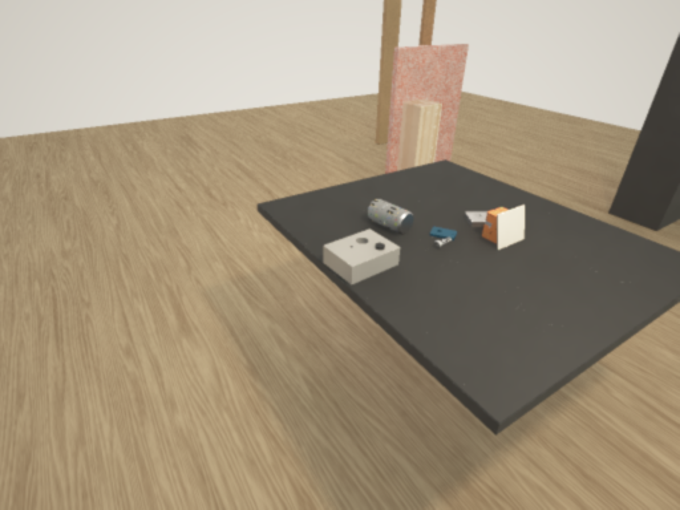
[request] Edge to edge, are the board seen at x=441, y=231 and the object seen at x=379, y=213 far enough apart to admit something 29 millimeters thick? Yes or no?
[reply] yes
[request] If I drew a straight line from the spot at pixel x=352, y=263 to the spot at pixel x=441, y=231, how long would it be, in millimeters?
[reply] ~350 millimeters
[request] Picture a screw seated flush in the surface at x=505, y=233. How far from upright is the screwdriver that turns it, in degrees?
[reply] ~76 degrees
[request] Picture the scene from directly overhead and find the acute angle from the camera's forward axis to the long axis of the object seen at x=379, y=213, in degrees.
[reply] ~43 degrees
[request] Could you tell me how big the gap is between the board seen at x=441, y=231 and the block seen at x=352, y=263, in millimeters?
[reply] ~171 millimeters
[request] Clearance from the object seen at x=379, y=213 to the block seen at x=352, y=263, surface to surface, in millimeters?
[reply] ~88 millimeters
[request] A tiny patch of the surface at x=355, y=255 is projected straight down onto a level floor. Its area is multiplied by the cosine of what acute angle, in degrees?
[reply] ~0 degrees
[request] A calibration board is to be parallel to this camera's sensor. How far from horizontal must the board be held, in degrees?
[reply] ~58 degrees
